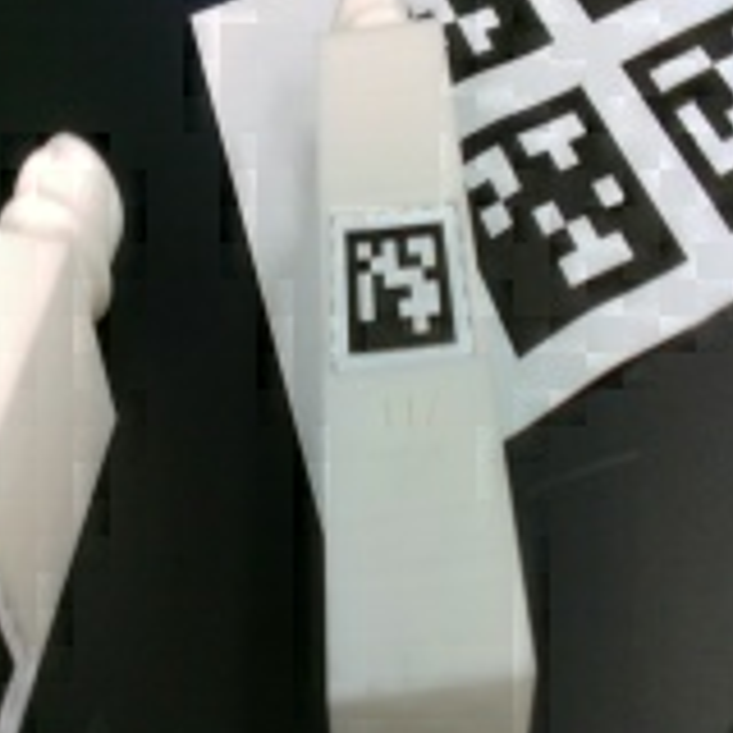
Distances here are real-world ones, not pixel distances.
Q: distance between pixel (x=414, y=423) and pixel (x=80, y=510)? 7.8 cm
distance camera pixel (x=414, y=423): 12.3 cm
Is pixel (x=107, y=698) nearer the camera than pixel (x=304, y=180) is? yes
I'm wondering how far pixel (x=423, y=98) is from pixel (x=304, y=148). 5.3 cm
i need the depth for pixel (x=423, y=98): 16.3 cm
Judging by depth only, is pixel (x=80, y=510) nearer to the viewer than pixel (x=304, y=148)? yes
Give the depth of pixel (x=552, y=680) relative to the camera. 13.5 cm
